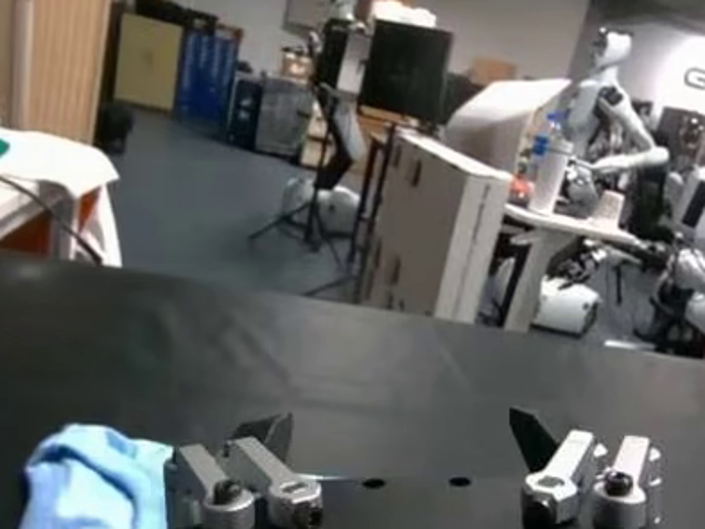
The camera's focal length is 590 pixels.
A string stretched from the surface at <601, 234> to the surface at <578, 262> would measure 87 cm.
Compared with the surface at <418, 225>, the surface at <200, 198> is farther from the lens by 242 cm.
The 3D distance between the surface at <418, 225> and the surface at <639, 311> comes to 273 cm.
